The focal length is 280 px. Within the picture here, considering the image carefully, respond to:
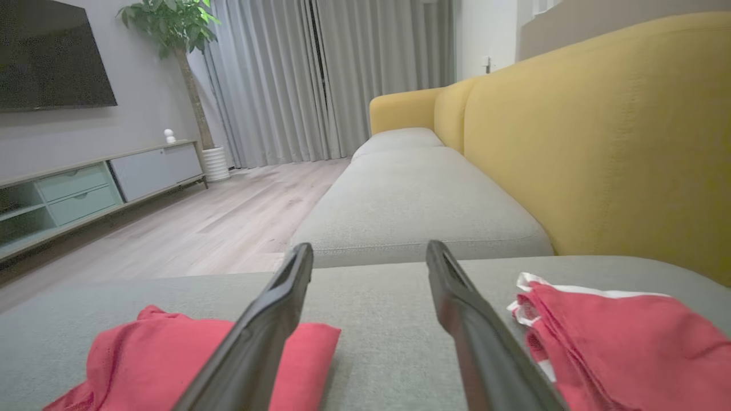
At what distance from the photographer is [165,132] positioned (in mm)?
2643

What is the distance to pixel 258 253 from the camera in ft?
4.404

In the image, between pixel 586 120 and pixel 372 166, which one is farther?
pixel 372 166

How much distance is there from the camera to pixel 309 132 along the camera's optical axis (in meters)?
3.598

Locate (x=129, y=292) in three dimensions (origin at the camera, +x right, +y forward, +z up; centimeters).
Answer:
(-36.4, 42.3, -10.0)

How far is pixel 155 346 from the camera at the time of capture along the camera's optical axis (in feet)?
0.745

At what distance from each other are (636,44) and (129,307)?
0.808m

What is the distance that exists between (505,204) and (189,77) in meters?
3.417

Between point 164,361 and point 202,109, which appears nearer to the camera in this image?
point 164,361

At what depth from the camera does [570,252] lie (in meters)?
0.522

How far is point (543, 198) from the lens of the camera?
60.0 cm

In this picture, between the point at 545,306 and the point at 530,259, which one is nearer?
the point at 545,306

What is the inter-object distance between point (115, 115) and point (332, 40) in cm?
228.0

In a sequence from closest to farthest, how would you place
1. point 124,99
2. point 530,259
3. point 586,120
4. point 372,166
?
1. point 530,259
2. point 586,120
3. point 372,166
4. point 124,99

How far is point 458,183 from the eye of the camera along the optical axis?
0.783m

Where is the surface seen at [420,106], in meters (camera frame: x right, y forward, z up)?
(0.485, 2.523, 1.094)

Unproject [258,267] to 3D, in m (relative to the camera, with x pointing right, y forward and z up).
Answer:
(-0.463, 1.213, -0.172)

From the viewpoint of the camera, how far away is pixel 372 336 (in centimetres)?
26.8

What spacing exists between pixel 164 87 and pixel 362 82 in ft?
6.863

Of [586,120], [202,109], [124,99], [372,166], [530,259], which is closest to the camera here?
[530,259]

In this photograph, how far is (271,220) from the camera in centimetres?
176.3

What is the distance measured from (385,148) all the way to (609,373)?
156.7 cm

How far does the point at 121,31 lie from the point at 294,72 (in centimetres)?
163.7
